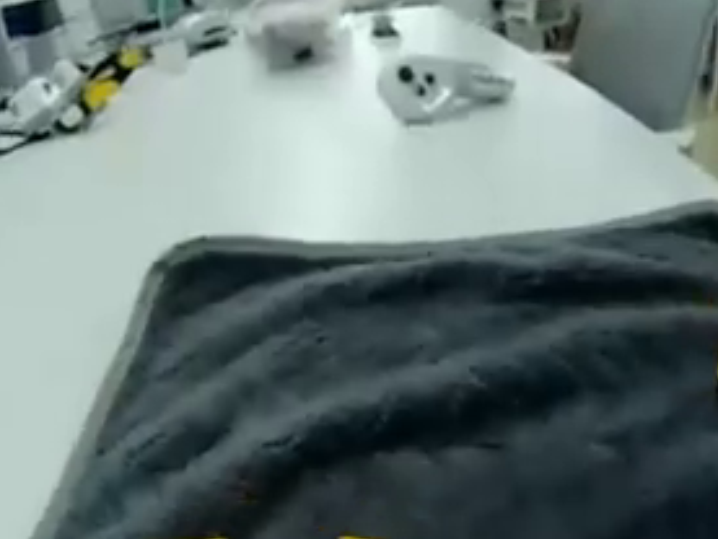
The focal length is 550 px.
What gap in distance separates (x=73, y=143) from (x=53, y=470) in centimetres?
56.8

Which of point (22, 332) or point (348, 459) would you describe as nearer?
point (348, 459)

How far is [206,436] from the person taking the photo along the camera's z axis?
0.584ft

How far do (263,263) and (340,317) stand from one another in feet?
0.175

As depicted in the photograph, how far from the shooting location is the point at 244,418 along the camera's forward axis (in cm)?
18.5

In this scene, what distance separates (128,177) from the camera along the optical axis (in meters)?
0.461

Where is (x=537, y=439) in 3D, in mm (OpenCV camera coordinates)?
(59, 53, 166)

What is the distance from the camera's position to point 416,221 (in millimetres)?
314

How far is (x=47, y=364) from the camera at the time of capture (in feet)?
0.763

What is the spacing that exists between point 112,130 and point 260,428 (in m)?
0.588

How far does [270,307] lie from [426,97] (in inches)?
11.85

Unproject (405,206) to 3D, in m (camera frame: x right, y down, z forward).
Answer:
(0.029, -0.038, 0.333)

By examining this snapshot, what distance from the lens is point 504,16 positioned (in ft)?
14.700

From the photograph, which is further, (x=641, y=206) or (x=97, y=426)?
(x=641, y=206)

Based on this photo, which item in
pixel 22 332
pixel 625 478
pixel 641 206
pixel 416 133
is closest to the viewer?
pixel 625 478

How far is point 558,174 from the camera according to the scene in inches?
13.82

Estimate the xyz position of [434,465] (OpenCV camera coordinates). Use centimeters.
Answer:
(2.5, 6.0, 16.3)

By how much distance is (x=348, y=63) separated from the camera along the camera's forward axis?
0.759m

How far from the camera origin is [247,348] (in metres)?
0.218

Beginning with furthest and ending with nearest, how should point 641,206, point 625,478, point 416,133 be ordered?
point 416,133 > point 641,206 > point 625,478

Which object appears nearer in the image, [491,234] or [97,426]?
[97,426]

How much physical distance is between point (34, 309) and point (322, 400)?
198 mm
